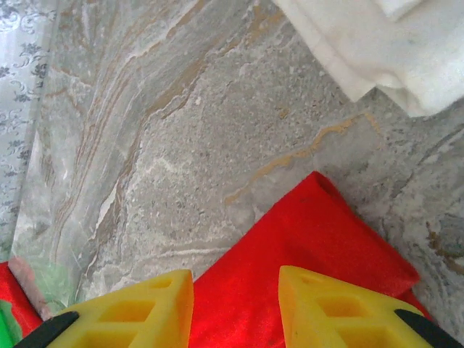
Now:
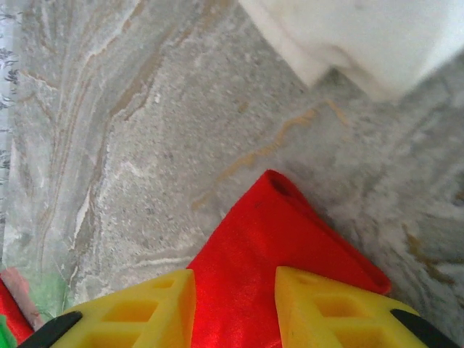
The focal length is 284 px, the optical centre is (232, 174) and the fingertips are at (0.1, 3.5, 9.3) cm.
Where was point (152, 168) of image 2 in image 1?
[186, 165]
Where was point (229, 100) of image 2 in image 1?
[270, 107]
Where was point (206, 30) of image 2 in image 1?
[253, 43]
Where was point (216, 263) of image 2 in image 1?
[246, 257]
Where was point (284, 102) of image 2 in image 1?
[323, 112]
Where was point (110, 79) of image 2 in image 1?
[150, 80]
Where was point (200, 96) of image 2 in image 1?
[242, 102]
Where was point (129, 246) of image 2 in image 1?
[155, 237]
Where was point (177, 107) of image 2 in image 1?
[218, 110]
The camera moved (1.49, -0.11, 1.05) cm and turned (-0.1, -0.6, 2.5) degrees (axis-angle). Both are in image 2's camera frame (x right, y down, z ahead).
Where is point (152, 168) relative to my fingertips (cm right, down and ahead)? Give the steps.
Match in image 1: (186, 165)
Lens distortion: small
With the camera's turn undone = (186, 165) rotated by (0.1, 0.6, -2.5) degrees = (189, 166)
Shift in x = 189 - 152 = 37 px
Pixels from centre = 189 - 232 = -43 px
Depth = (focal length * move right - pixels from centre * move ahead) / shift = (284 * 1.49 - (-43) * 1.05) / 37 = (423.16 - (-45.15)) / 37 = 468.31 / 37 = 12.7 cm
Right of the camera = (x - centre x) * depth / focal length = (152 - 232) * 12.7 / 284 = -3.6 cm
Down from the camera = (y - centre y) * depth / focal length = (168 - 174) * 12.7 / 284 = -0.3 cm
Offset = (right, down, depth) - fingertips = (-3.6, -0.3, 12.7) - (0.1, 3.5, 9.3) = (-3.7, -3.8, 3.4) cm
Between the fingers? no
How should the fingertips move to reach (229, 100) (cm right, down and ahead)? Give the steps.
Match in image 1: (270, 107)
Lens distortion: small
With the camera's turn undone = (270, 107) rotated by (0.1, 0.6, -2.5) degrees = (270, 105)
Shift in x = 270 - 229 = 41 px
Pixels from centre = 270 - 232 = 38 px
Depth = (focal length * move right - pixels from centre * move ahead) / shift = (284 * 1.49 - 38 * 1.05) / 41 = (423.16 - 39.9) / 41 = 383.26 / 41 = 9.3 cm
Right of the camera = (x - centre x) * depth / focal length = (229 - 232) * 9.3 / 284 = -0.1 cm
Down from the camera = (y - centre y) * depth / focal length = (100 - 174) * 9.3 / 284 = -2.4 cm
Offset = (right, down, depth) - fingertips = (-0.1, -2.4, 9.3) - (0.1, 3.5, 9.3) = (-0.2, -5.9, 0.0) cm
Between the fingers? no
